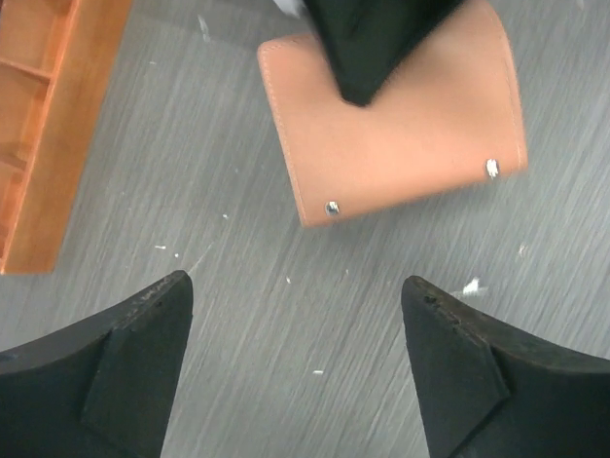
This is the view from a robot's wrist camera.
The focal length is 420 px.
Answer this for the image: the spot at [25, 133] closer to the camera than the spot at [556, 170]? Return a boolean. False
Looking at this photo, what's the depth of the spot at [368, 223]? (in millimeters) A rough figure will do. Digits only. 293
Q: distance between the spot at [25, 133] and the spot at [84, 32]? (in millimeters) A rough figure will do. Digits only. 132
